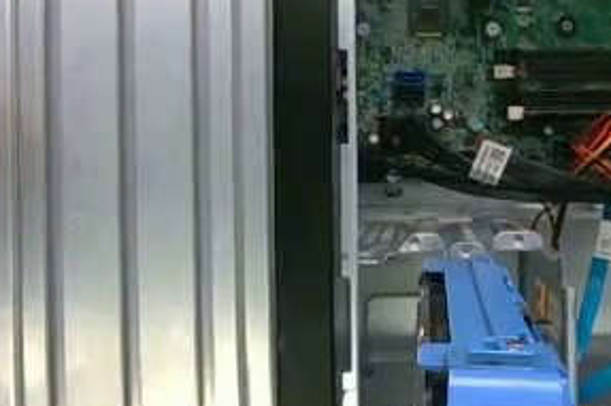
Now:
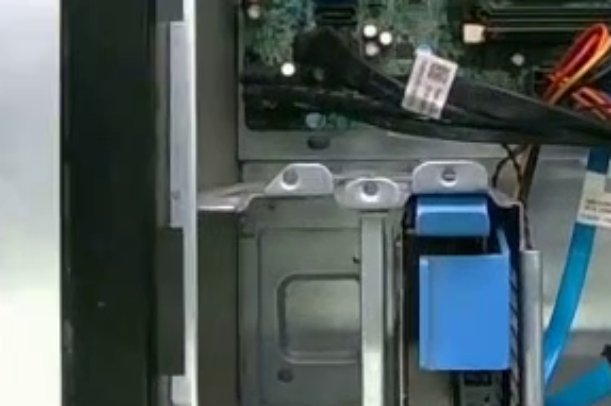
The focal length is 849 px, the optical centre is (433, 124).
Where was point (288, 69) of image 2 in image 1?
[374, 138]
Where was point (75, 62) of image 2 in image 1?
[283, 173]
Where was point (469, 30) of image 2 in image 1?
[512, 111]
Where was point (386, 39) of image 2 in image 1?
[448, 115]
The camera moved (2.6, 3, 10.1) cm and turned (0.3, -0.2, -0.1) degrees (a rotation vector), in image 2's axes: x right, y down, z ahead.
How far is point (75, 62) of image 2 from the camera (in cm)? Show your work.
Match in image 1: (283, 173)
Lens distortion: small
Corrected for the turn = (283, 173) rotated by (-0.3, 0.2, 0.1) degrees = (286, 177)
Disparity in x = 286 - 75 = 211 px
Pixels from centre = 286 - 433 = -147 px
Depth = (focal length * move right - pixels from centre * move ahead) / disparity = (849 * 2.6 - (-147) * 10.1) / 211 = (2207.4 - (-1484.7)) / 211 = 3692.1 / 211 = 17.5 cm
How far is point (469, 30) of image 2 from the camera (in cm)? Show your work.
Match in image 1: (512, 111)
Lens distortion: small
Corrected for the turn = (512, 111) rotated by (-0.3, 0.2, 0.1) degrees = (515, 116)
Disparity in y = 116 - 30 = 86 px
Pixels from centre = 116 - 124 = -8 px
Depth = (focal length * move down - pixels from centre * move ahead) / disparity = (849 * 3 - (-8) * 10.1) / 86 = (2547 - (-80.8)) / 86 = 2627.8 / 86 = 30.6 cm
